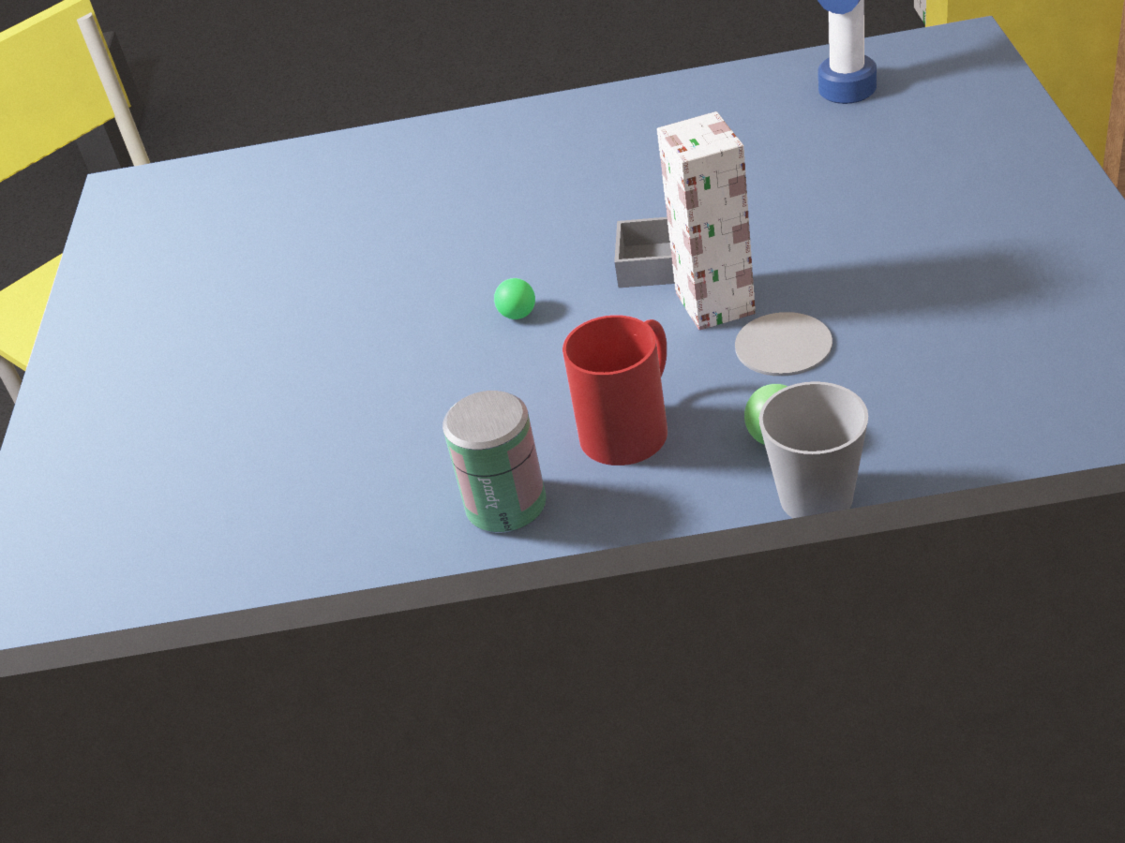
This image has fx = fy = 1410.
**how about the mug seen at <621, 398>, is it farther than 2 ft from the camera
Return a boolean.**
True

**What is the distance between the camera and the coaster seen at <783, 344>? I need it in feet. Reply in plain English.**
Approximately 4.5 ft.

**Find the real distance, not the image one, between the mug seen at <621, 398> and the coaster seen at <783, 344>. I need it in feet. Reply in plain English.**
About 0.7 ft.

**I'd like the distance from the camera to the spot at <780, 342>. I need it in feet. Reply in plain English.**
It's about 4.5 ft away.

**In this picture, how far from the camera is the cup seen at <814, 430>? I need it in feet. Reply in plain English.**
It's about 4.0 ft away.

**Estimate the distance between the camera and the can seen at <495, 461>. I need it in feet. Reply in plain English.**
I'd say 3.9 ft.

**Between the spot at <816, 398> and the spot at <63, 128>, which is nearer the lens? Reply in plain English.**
The spot at <816, 398>, I think.

